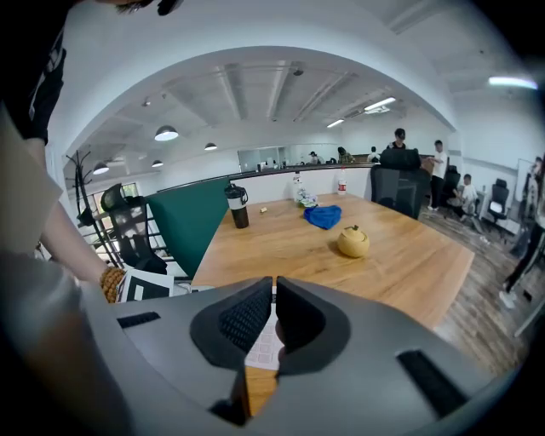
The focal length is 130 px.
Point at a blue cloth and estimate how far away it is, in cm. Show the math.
Pixel: (324, 216)
Edge pixels: (304, 218), (341, 216)
Span in the image = sqrt((341 - 304)^2 + (218 - 216)^2) = 37 px
Real span ≈ 17.8 cm
Distance from the camera = focal length * real span / span in the image = 130 * 17.8 / 37 = 62.5 cm
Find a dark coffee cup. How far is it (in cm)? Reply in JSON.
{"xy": [236, 206], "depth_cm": 56.0}
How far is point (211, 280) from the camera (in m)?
0.327
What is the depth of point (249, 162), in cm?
561.4
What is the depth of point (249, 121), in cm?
486.4
